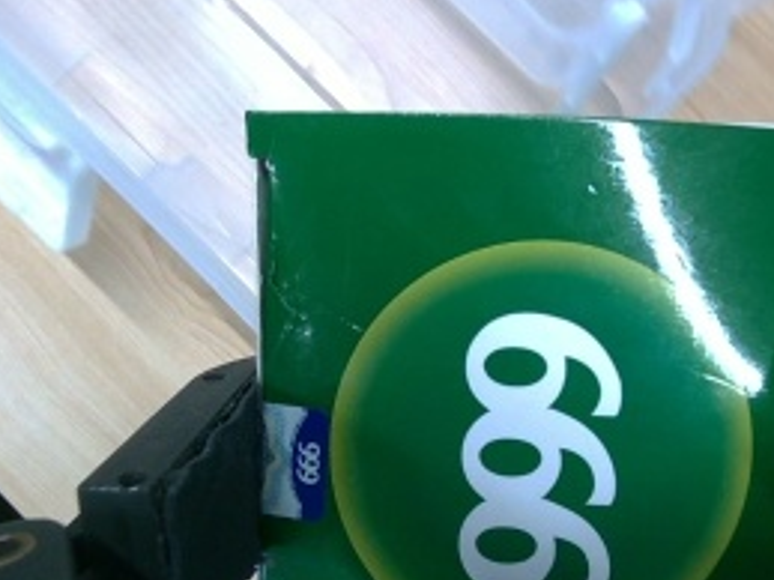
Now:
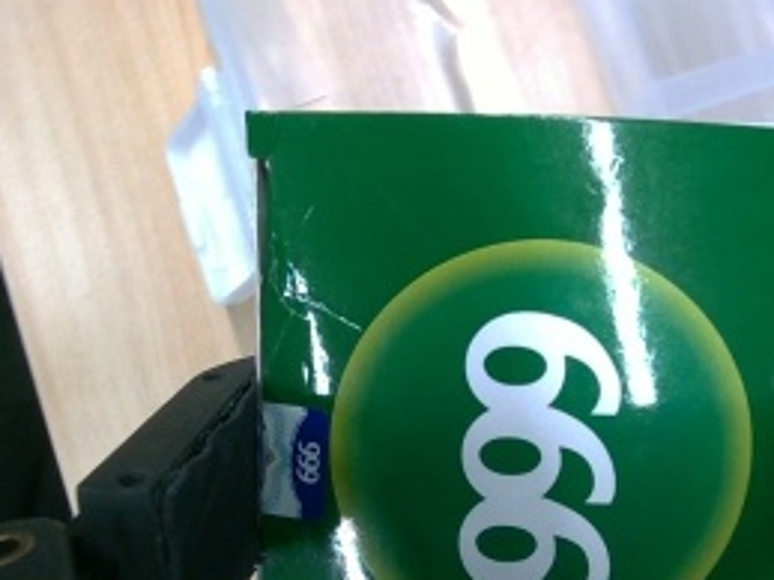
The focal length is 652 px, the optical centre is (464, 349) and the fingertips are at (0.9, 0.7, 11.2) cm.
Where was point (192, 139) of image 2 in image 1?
out of view
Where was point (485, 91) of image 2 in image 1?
out of view
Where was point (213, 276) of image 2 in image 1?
[46, 231]
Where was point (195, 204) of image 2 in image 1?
out of view
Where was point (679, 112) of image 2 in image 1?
out of view
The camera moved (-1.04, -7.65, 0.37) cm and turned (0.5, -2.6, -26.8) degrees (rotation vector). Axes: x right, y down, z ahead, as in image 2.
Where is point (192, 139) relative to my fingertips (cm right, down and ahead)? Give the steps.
In image 1: out of view, so can't triangulate
Depth ≈ 24.7 cm
Right of the camera = (x − centre x) × depth / focal length = (192 − 464) × 24.7 / 652 = -10.3 cm
Down from the camera = (y − centre y) × depth / focal length = (139 − 349) × 24.7 / 652 = -8.0 cm
From the fingertips = (right, down, depth) − fingertips = (-10.3, -8.0, 24.7) − (0.9, 0.7, 11.2) = (-11.2, -8.7, 13.5) cm
Would the fingertips close on that exact spot? no
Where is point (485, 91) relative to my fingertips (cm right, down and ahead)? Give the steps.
In image 1: out of view, so can't triangulate
Depth ≈ 30.8 cm
Right of the camera = (x − centre x) × depth / focal length = (485 − 464) × 30.8 / 652 = 1.0 cm
Down from the camera = (y − centre y) × depth / focal length = (91 − 349) × 30.8 / 652 = -12.2 cm
From the fingertips = (right, down, depth) − fingertips = (1.0, -12.2, 30.8) − (0.9, 0.7, 11.2) = (0.1, -12.9, 19.6) cm
Would the fingertips close on that exact spot? no
